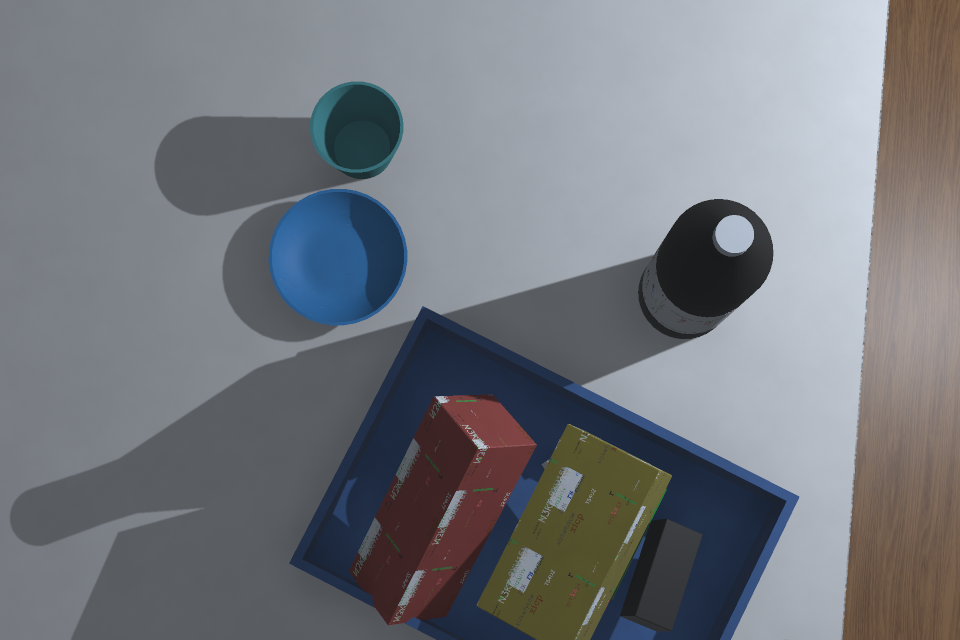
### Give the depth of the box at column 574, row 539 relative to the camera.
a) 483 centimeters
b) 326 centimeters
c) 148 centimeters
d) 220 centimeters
c)

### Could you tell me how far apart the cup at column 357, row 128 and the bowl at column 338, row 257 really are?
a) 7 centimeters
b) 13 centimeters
b)

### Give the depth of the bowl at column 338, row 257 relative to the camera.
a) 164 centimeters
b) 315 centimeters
a)

